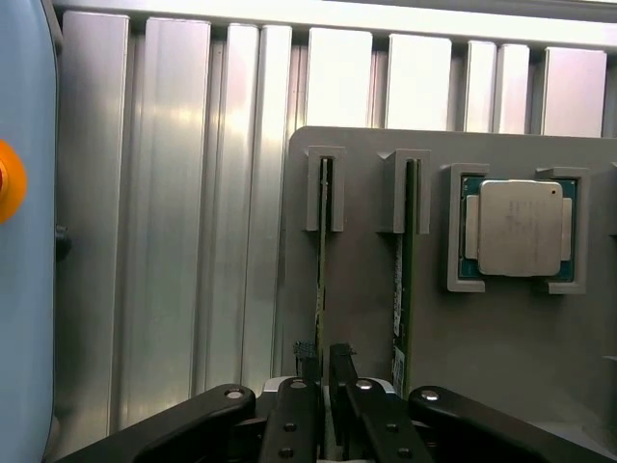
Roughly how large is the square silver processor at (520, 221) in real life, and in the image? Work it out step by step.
Actual size ~ 4.3 cm
Endpoints: (520, 180), (520, 276)
Apparent size = 276 - 180 = 96 px
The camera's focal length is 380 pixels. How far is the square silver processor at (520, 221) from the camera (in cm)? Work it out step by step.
Distance = focal length * actual size / apparent size = 380 * 4.3 / 96 = 17.0 cm
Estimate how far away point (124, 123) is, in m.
0.18
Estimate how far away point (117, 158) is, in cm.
18.5
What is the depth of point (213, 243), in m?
0.19
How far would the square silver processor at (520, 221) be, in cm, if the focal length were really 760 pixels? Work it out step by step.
Distance = focal length * actual size / apparent size = 760 * 4.3 / 96 = 34.0 cm
